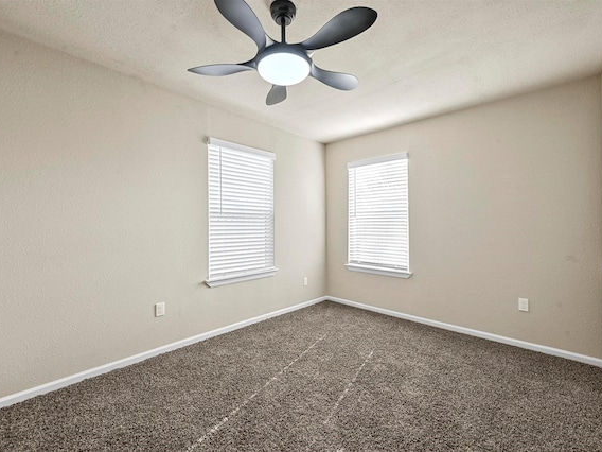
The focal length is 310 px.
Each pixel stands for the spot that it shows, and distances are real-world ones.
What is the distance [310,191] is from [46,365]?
3.35 m

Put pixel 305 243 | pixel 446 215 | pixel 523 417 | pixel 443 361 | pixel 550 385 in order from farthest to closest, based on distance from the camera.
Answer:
pixel 305 243
pixel 446 215
pixel 443 361
pixel 550 385
pixel 523 417

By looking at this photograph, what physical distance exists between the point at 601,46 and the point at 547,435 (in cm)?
261

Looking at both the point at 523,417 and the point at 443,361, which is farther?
the point at 443,361

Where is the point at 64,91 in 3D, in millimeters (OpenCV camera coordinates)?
(-1758, -998, 2357)

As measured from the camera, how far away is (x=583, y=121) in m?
2.61

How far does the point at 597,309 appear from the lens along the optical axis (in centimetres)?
257

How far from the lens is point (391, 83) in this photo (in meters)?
2.78

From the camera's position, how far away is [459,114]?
3.38 m

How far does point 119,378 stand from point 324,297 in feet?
9.58

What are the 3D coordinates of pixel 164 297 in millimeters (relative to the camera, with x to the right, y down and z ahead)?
(-1279, 674, 2968)

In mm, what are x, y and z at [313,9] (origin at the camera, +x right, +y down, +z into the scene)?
(75, -1276, 1833)

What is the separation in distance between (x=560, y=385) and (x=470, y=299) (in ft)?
3.75

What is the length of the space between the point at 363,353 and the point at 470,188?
6.77ft

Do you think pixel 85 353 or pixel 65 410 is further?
pixel 85 353

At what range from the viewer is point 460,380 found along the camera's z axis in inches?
92.9

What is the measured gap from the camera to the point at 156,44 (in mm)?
2216

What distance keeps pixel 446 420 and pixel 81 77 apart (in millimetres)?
3513

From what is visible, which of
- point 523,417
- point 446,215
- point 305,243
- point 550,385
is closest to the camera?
point 523,417

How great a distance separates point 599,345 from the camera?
256cm

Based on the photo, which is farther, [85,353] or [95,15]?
[85,353]

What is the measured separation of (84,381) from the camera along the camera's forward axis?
2416 mm

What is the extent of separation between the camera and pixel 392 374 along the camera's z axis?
2481 millimetres
